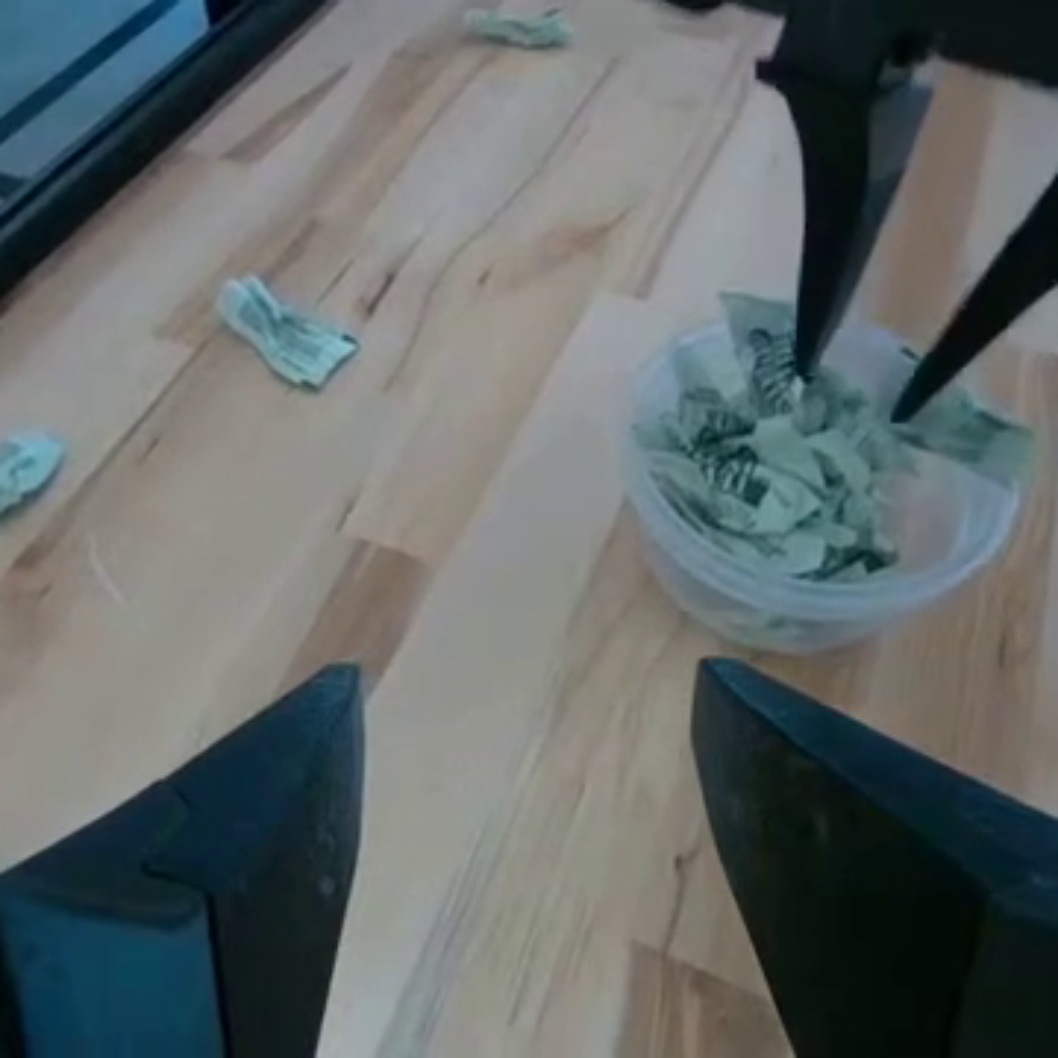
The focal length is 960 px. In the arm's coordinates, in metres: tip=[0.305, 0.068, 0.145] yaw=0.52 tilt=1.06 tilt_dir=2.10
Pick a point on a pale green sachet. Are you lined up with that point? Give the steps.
Pale green sachet: at (304, 348)
Spot straight below the gripper: (501, 1033)
Gap right in the picture ≈ -0.068 m
Gap up in the picture ≈ 0.234 m
Picture right, in the arm's axes = (cos(yaw), sin(yaw)) = (cos(0.52), sin(0.52)) = (0.868, 0.497)
Picture up, in the arm's axes = (-sin(yaw), cos(yaw)) = (-0.497, 0.868)
Move = gap right · picture right + gap up · picture up = -0.068 · (0.868, 0.497) + 0.234 · (-0.497, 0.868) = (-0.175, 0.169) m
Target = tip + move = (0.305, 0.068) + (-0.175, 0.169) = (0.130, 0.237) m
Length of the move = √((-0.175)² + 0.169²) = 0.243 m
Lined up (within 0.02 m)? 0.243 ≥ 0.02, so no
